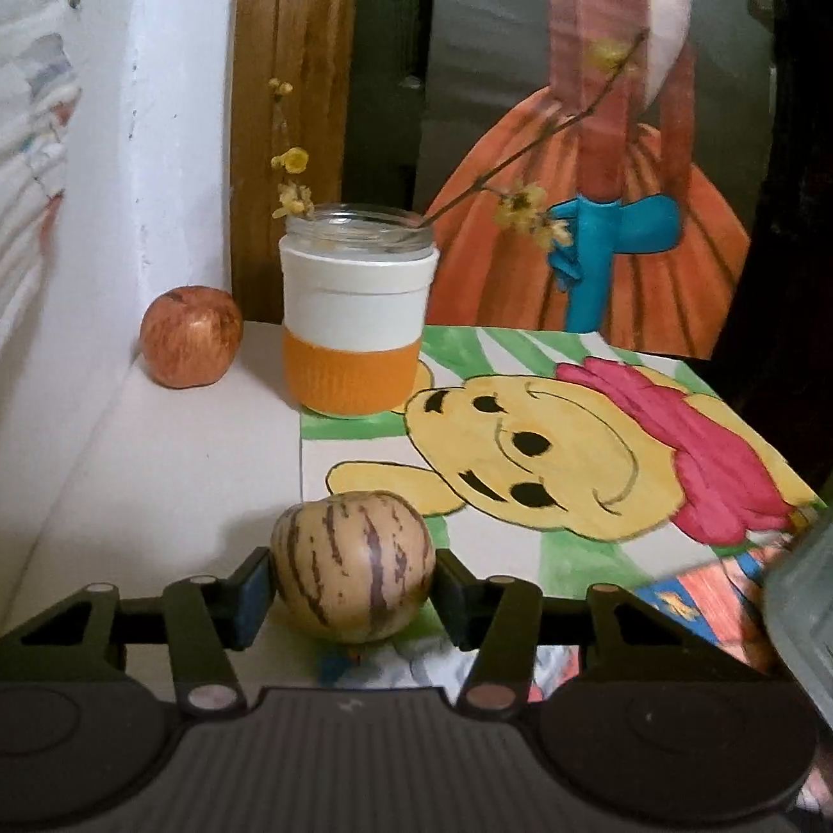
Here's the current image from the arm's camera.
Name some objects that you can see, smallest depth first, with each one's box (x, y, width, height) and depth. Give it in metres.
1. white and orange jar: [279, 205, 160, 213]; 0.216 m
2. yellow flower branch: [268, 78, 46, 141]; 0.223 m
3. Winnie the Pooh painting: [302, 327, 515, 269]; 0.248 m
4. red apple: [140, 286, 103, 102]; 0.251 m
5. colorful printed paper: [418, 0, 352, 358]; 0.455 m
6. orange dress painting: [427, 0, 322, 358]; 0.590 m

